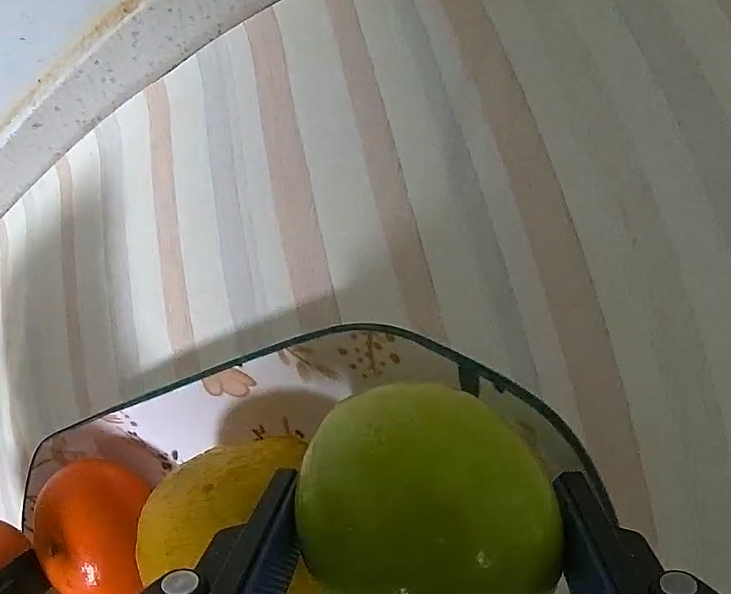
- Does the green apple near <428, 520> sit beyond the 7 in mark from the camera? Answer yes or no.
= No
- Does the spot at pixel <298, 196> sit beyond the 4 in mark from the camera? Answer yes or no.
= Yes
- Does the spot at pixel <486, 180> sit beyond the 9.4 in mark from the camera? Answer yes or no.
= No
